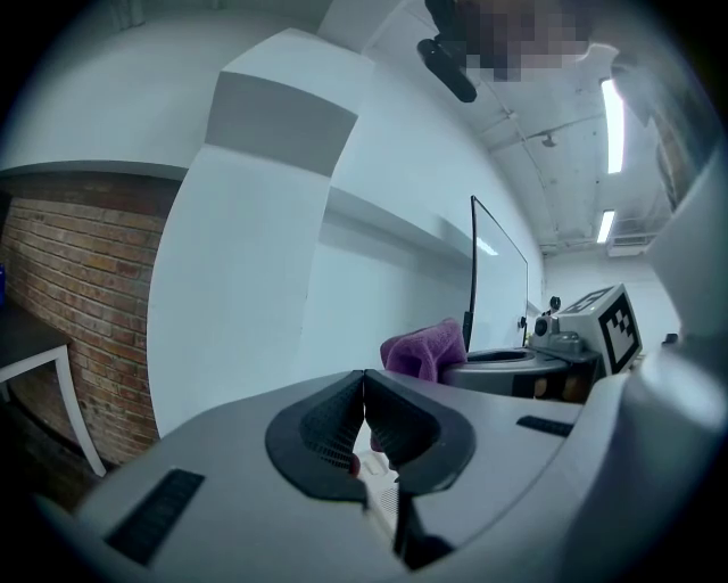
Q: Tell me how far into the scene the spot at x=333, y=222 sits, measured from the camera.
Options: 38 centimetres | 67 centimetres
A: 67 centimetres
Q: Now find how far the spot at x=240, y=183 is from the spot at x=511, y=216.
Options: 242 centimetres | 412 centimetres
A: 242 centimetres
Q: how far apart the spot at x=458, y=379 and the spot at x=257, y=284
Options: 200 centimetres | 44 centimetres | 93 centimetres | 427 centimetres
A: 44 centimetres
